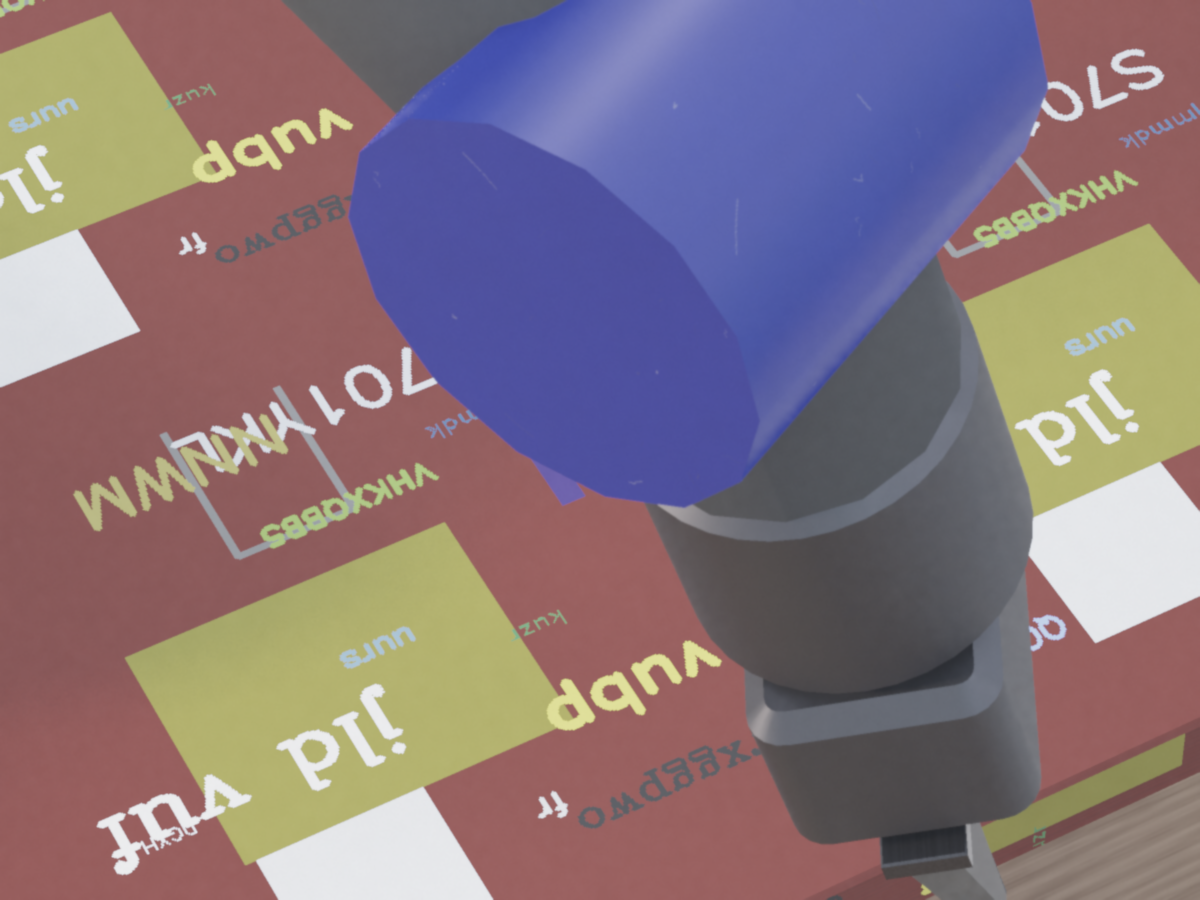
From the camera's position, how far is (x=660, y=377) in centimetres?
79.5

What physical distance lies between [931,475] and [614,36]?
124 millimetres

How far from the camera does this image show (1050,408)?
153.3 cm

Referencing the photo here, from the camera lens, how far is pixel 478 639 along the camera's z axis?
4.852ft

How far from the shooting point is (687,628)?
1479mm

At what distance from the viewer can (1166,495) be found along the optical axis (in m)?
1.508

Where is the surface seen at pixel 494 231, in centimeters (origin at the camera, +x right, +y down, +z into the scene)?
(-1.8, -3.8, 79.5)

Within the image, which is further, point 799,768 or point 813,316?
point 799,768

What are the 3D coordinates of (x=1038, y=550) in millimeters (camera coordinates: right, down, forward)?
(142, 32, 1495)

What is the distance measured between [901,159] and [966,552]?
0.114 metres

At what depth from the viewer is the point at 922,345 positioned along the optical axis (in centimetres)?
85.0

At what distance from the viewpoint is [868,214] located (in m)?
0.796

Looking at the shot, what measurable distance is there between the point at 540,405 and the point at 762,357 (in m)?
0.058

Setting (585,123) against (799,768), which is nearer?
(585,123)

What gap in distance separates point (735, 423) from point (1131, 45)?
0.875 meters

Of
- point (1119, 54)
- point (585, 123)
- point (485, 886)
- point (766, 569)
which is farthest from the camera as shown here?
point (1119, 54)

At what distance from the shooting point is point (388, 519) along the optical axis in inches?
59.51

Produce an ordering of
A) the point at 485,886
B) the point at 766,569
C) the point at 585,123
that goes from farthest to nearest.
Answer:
the point at 485,886 > the point at 766,569 > the point at 585,123

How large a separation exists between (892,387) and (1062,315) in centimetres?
72.1

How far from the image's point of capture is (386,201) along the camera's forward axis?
0.809 m

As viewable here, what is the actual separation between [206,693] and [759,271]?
0.715m

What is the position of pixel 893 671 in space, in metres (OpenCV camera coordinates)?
(0.057, 0.043, 0.902)
